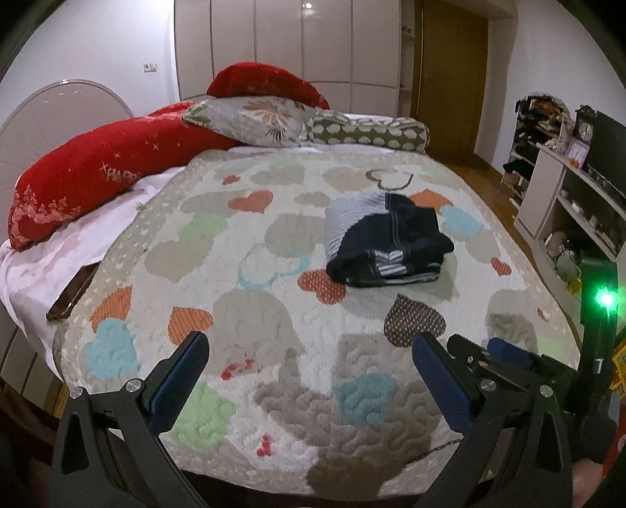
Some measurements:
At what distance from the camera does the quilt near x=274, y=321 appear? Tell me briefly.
Estimated at 0.256 metres.
